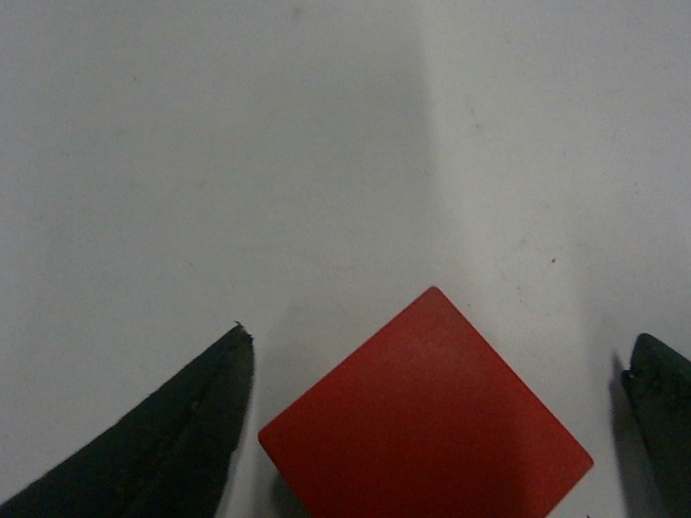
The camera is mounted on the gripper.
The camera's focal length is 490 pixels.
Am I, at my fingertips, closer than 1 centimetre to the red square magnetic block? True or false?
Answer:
false
